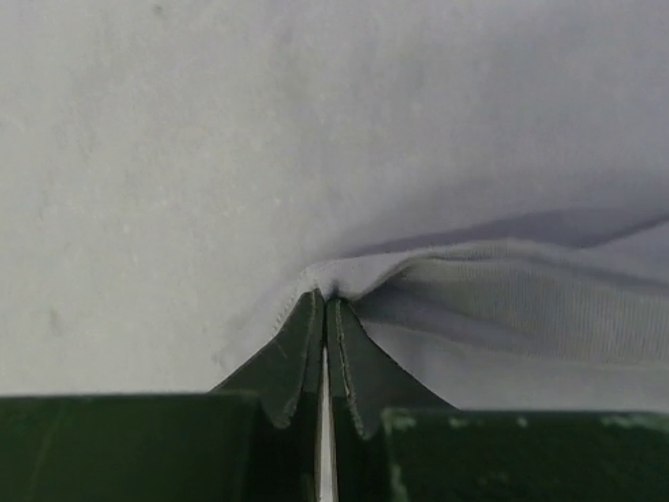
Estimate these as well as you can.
Tell me how far into the scene the spot at pixel <55, 99> sits, measured from the camera.
19.1 centimeters.
please estimate depth for the spot at pixel <550, 140>
13.3 centimeters.
Now find how far the spot at pixel <416, 231> is from the spot at pixel <598, 252>.
4.7 centimeters.
The spot at pixel <416, 231> or the spot at pixel <184, 242>, which one's closer?
The spot at pixel <416, 231>.
Camera distance of the spot at pixel <495, 320>?
15.4 centimeters.
How far off is the spot at pixel <598, 252> from whoever took this picture?
13.6 centimeters.
